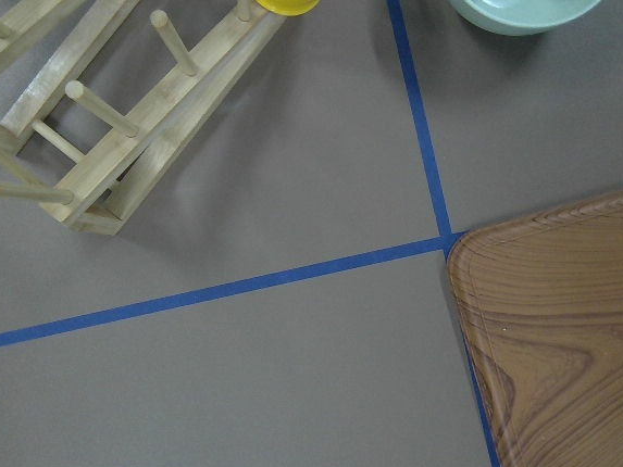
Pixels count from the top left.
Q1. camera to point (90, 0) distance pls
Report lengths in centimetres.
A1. 40.2 cm

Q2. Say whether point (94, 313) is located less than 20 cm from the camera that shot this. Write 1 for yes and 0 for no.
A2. 0

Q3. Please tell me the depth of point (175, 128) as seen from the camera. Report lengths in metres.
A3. 0.387 m

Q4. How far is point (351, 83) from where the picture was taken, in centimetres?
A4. 40.5 cm

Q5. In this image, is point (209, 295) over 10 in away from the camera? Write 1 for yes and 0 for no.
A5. 1

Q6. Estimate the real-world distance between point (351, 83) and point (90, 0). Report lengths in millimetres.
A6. 219 mm

